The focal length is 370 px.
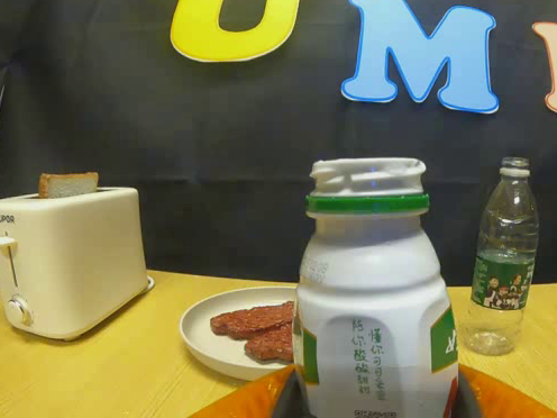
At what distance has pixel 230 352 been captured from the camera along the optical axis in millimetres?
310

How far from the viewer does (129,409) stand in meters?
0.228

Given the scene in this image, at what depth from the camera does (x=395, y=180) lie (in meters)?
0.097

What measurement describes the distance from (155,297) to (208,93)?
447 millimetres

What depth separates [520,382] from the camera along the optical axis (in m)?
0.244

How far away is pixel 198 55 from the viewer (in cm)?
69.1

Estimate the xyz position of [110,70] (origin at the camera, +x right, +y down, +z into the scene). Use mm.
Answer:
(-390, -339, 696)

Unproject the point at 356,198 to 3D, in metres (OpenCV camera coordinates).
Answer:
(0.021, -0.003, 0.097)

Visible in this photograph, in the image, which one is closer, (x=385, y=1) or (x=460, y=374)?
(x=460, y=374)

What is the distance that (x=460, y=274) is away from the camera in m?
0.671

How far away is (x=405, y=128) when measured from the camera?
2.183ft

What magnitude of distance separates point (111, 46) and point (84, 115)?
18.1cm

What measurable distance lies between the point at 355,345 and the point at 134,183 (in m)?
0.706

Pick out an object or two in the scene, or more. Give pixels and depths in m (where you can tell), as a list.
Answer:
- tabletop (23, 391)
- cream toaster (66, 259): 0.324 m
- clear water bottle (503, 263)

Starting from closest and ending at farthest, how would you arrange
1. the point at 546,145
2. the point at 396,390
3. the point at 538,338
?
the point at 396,390
the point at 538,338
the point at 546,145

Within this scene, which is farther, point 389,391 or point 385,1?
point 385,1

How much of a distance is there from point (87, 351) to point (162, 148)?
19.27 inches

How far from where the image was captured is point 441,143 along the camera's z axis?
660 mm
